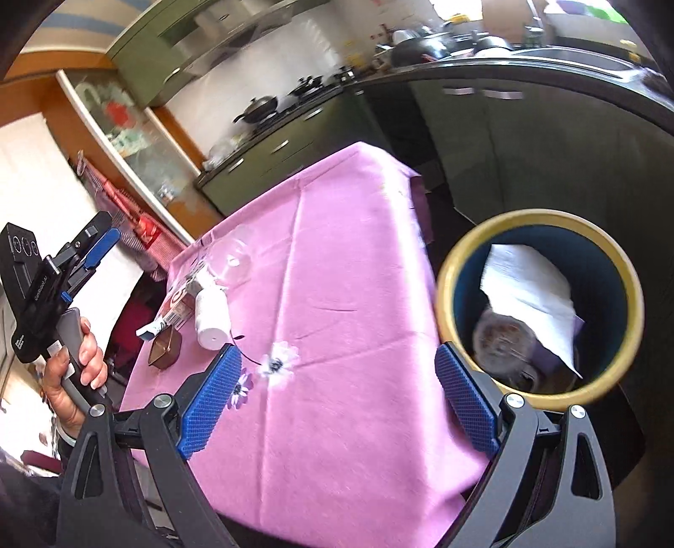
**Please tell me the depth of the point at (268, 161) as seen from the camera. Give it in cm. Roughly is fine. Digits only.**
168

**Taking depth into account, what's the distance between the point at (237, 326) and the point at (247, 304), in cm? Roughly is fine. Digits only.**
3

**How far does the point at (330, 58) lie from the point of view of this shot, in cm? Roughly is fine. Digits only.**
160

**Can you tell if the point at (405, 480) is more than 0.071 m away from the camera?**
yes

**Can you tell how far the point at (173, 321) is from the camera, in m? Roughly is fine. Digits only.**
0.40

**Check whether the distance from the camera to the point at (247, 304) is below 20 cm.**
no

